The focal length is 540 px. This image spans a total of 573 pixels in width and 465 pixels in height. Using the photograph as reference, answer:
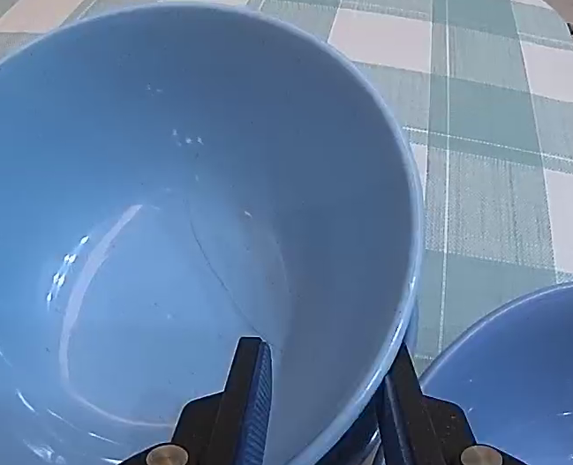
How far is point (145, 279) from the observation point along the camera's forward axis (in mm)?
218

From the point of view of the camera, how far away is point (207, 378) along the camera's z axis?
0.195m

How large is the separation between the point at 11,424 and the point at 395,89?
342 millimetres

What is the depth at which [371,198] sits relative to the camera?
16.2 cm

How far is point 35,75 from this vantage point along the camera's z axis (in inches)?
7.81

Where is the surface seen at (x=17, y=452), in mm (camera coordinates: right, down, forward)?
(-91, 73, 155)

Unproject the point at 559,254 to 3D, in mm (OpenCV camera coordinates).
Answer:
(169, 14, 306)

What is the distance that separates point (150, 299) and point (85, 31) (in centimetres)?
11.2

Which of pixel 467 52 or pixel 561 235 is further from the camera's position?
pixel 467 52

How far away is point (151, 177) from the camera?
0.227 m

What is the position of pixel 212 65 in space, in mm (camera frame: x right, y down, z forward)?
(-29, -64, 202)

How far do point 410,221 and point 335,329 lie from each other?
48mm

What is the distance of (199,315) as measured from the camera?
20.7 cm

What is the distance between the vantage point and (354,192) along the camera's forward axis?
0.172 m

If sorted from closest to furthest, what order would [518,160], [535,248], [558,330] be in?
[558,330] → [535,248] → [518,160]

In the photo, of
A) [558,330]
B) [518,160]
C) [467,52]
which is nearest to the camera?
[558,330]

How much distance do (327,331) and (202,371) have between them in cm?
5.5

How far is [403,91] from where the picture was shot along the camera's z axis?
39.5 cm

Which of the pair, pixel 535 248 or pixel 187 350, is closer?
pixel 187 350

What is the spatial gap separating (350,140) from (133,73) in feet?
0.321

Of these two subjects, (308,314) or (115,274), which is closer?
(308,314)

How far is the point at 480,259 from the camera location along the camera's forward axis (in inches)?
11.95

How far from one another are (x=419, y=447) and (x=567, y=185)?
31.9 cm
